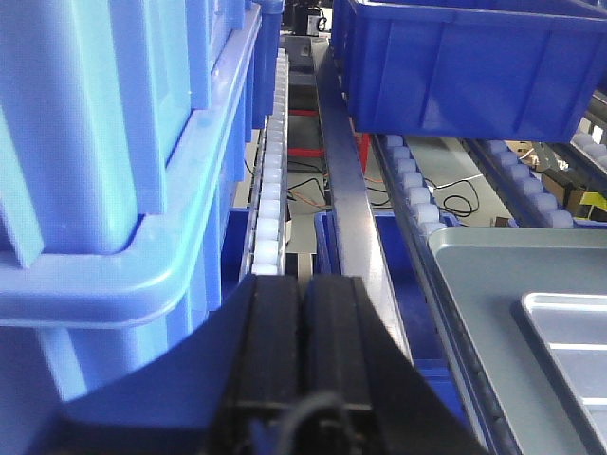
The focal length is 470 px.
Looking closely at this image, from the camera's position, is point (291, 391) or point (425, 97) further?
point (425, 97)

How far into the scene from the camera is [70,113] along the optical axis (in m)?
0.144

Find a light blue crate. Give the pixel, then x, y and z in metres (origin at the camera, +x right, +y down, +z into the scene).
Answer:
(105, 142), at (-0.064, -0.022, 0.162)

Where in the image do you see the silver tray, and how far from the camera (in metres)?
(569, 332), 0.360 metres

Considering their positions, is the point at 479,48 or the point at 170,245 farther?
the point at 479,48

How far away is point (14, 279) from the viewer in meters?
0.149

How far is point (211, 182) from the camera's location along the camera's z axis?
22.9cm

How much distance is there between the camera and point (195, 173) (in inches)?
8.50

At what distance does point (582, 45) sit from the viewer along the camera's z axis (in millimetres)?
582

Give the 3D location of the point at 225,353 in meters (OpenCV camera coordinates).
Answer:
(-0.011, 0.025, 0.079)

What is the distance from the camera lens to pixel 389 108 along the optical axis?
0.627 metres

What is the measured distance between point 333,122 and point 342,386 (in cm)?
62.3

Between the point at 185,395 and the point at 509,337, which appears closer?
the point at 185,395

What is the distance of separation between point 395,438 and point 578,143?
735 millimetres

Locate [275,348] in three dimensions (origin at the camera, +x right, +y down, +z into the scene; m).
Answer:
(-0.003, 0.026, 0.085)

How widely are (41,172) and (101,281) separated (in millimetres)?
40

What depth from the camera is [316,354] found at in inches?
3.26

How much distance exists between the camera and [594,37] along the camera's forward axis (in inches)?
22.33

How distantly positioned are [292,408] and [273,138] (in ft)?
2.018
